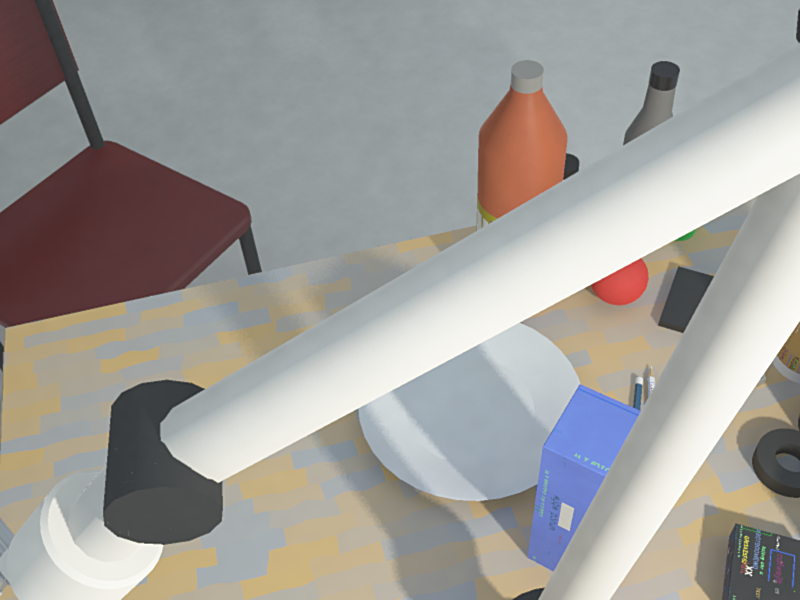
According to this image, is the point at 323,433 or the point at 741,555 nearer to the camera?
the point at 741,555

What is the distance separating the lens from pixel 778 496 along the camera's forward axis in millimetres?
887

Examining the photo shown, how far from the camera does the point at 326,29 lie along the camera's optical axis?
2874 mm

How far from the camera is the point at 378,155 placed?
8.083ft

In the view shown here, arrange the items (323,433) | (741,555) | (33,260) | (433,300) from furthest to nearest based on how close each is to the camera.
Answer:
1. (33,260)
2. (323,433)
3. (741,555)
4. (433,300)

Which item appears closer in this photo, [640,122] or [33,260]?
[640,122]

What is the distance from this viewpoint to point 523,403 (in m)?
0.967

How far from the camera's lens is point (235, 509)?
90.7 centimetres

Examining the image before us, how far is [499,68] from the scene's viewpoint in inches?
106.07

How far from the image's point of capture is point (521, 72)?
839 millimetres

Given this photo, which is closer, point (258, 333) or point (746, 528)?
point (746, 528)

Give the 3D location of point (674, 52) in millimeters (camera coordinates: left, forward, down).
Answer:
(-819, 2704, -738)

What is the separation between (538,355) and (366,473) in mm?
230

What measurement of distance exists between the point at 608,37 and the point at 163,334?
2.115m

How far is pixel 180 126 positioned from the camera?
101.90 inches

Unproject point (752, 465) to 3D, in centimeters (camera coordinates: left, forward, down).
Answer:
(-35.4, 91.0, 16.6)

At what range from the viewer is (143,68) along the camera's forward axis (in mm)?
2783

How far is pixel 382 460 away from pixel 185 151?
1799mm

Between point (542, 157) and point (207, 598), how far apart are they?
1.719 ft

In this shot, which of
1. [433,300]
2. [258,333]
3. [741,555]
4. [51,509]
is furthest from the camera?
[258,333]

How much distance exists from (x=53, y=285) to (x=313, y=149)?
41.75 inches

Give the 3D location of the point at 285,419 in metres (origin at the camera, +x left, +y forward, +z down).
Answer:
(0.050, 0.398, 0.053)

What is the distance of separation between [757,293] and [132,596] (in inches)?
26.61
